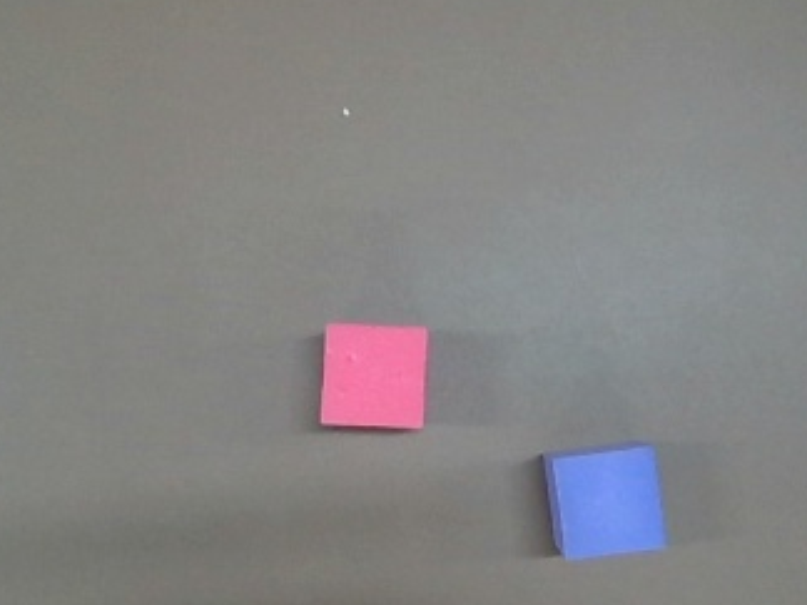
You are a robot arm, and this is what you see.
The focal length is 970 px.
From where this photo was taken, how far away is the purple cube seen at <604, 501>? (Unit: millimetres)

558 millimetres

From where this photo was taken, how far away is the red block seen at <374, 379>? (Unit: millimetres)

559 millimetres

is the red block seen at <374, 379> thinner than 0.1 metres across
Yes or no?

Yes

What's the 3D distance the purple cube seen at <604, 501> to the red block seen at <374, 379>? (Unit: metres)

0.150 metres

